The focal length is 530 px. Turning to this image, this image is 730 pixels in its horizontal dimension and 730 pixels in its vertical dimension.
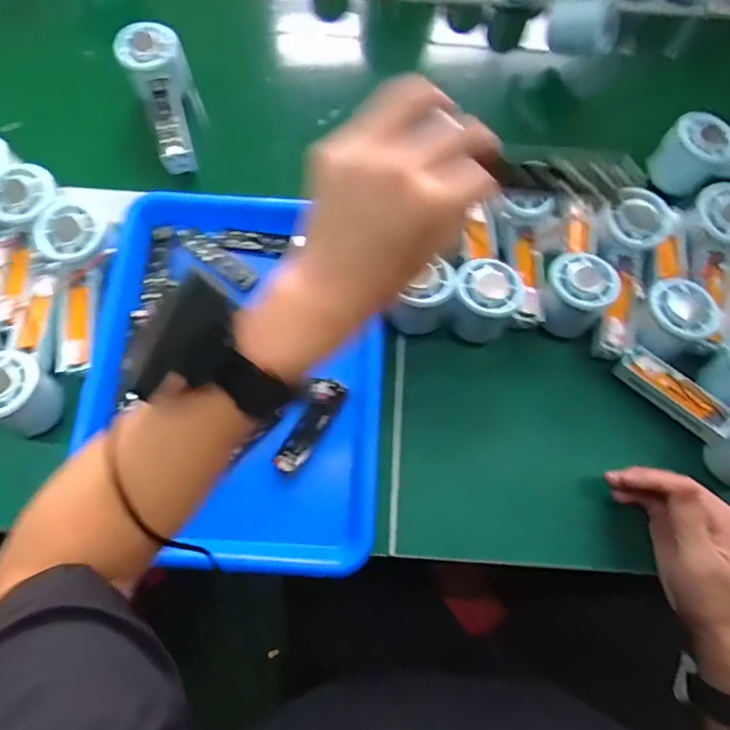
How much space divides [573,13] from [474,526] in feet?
1.963

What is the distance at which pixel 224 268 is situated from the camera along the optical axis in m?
0.499

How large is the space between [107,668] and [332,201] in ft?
0.809

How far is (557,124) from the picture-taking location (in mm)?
673

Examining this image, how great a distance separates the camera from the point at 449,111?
1.006ft

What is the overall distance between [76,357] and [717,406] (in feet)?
1.810

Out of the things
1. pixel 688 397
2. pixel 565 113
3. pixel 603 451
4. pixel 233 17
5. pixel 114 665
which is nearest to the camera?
pixel 114 665

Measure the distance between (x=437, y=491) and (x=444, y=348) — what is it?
0.523 feet

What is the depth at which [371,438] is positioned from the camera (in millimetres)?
444

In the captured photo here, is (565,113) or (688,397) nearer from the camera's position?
(688,397)

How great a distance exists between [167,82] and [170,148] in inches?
3.13

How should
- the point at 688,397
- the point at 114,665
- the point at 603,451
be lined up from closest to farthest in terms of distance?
the point at 114,665 → the point at 688,397 → the point at 603,451

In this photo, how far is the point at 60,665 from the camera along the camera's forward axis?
23.5 centimetres

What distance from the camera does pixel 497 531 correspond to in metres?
0.527

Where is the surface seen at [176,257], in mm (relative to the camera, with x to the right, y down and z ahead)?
(-183, -104, 510)

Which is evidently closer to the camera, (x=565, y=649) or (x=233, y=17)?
(x=565, y=649)

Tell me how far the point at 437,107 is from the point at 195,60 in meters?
0.657

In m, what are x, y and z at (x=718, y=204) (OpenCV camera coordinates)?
(0.323, -0.147, 0.480)

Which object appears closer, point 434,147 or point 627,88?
point 434,147

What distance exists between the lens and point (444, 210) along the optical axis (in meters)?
0.267

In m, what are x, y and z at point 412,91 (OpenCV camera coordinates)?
(0.026, -0.151, 0.290)

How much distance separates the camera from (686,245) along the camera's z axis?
1.617 feet

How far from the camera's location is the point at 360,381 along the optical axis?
1.521 ft
